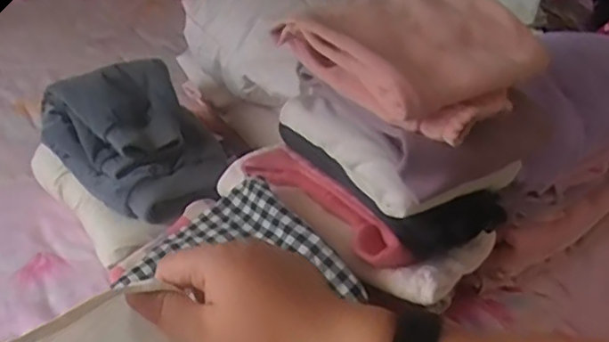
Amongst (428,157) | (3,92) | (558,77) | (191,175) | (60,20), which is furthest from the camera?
(60,20)

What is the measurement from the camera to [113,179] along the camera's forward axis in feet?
2.72

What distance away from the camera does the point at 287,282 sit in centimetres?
35.0

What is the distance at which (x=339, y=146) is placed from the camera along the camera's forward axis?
648 millimetres

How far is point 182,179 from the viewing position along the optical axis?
818 millimetres

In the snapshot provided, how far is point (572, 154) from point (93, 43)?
1163mm

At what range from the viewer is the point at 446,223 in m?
0.62

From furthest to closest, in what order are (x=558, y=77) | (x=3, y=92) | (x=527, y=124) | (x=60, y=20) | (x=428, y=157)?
(x=60, y=20)
(x=3, y=92)
(x=558, y=77)
(x=527, y=124)
(x=428, y=157)

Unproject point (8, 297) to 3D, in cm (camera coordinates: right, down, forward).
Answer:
(-36.9, 15.7, 80.4)

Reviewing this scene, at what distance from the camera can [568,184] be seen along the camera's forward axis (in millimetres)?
799

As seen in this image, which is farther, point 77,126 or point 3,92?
point 3,92

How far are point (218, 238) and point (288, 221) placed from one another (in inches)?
2.95

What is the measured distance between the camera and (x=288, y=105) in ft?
2.27

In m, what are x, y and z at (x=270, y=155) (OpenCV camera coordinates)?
(-0.039, -0.018, 0.744)

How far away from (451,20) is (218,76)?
1.606 feet

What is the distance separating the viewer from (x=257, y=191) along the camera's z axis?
669 millimetres

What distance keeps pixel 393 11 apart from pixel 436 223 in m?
0.21

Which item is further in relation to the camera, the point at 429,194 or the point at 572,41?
the point at 572,41

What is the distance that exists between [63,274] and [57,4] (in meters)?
1.11

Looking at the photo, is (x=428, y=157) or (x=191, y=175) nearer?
(x=428, y=157)

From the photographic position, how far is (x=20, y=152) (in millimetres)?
1117

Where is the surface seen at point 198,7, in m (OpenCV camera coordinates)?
(-0.167, -0.258, 1.021)

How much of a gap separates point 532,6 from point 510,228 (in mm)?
477
